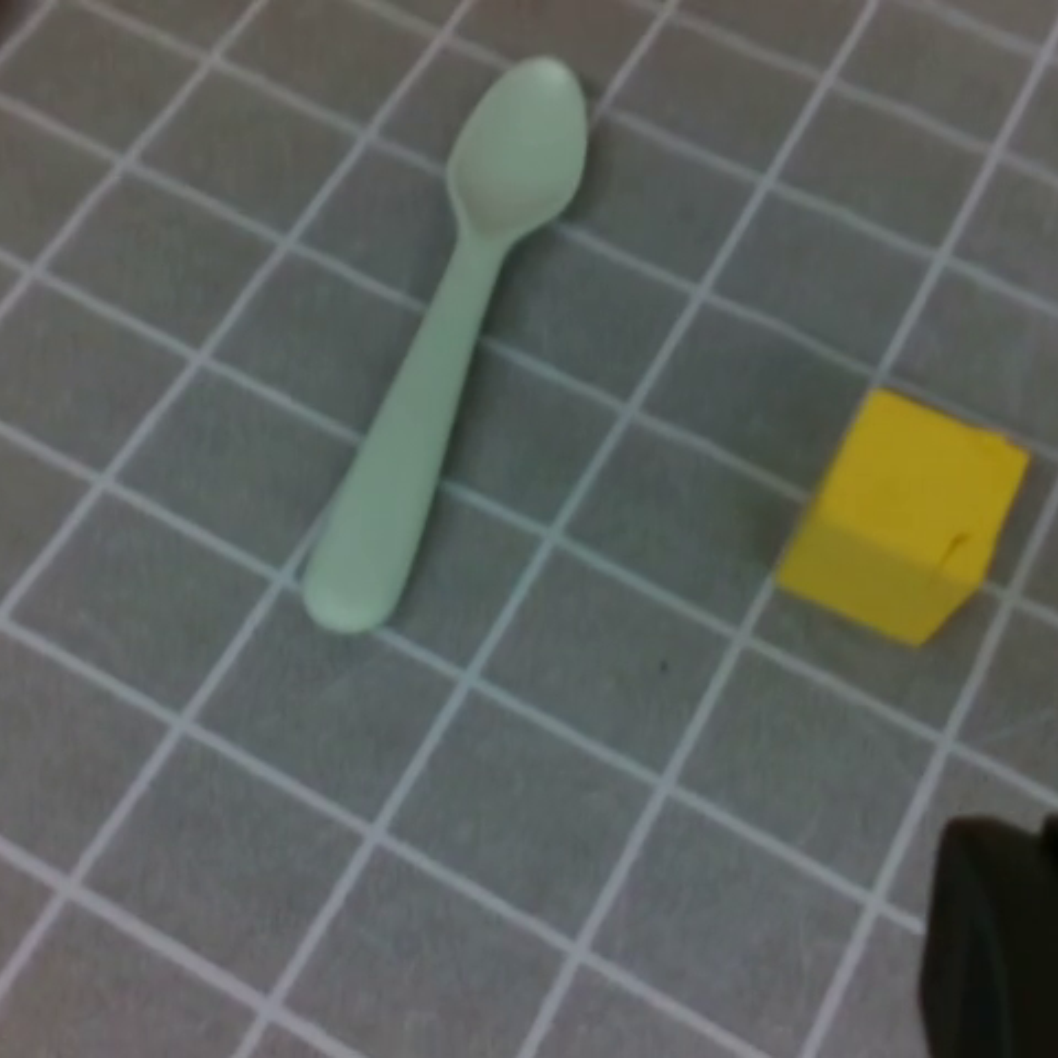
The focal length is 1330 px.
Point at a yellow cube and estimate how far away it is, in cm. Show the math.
Pixel: (895, 538)
Edges: (859, 620), (951, 420)
Span in the image = √((951 - 859)² + (620 - 420)²) = 220 px
Real span ≈ 4.8 cm
Distance = focal length × real span / span in the image = 1330 × 4.8 / 220 = 29.0 cm
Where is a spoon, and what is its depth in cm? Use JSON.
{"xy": [519, 153], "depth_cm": 34.1}
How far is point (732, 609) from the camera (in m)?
0.302
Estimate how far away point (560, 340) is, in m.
0.328
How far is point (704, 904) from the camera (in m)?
0.276
